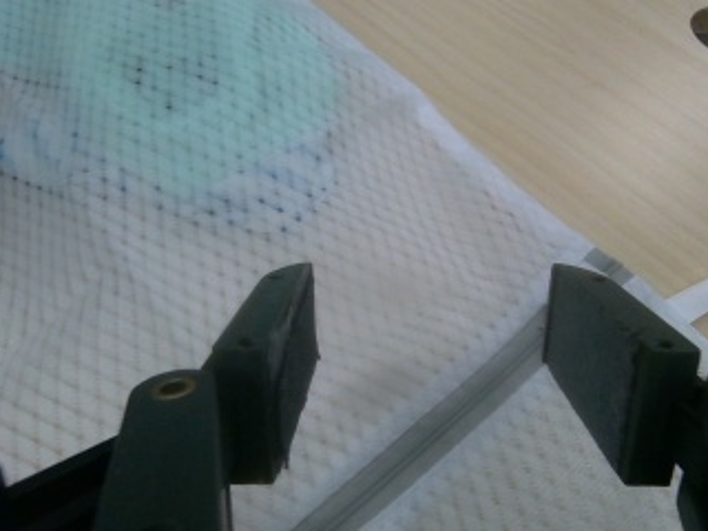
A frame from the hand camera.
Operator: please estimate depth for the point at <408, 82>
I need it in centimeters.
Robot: The camera is 22.8 cm from the point at <408, 82>.
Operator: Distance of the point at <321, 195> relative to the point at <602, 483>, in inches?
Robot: Looks like 5.7 in.
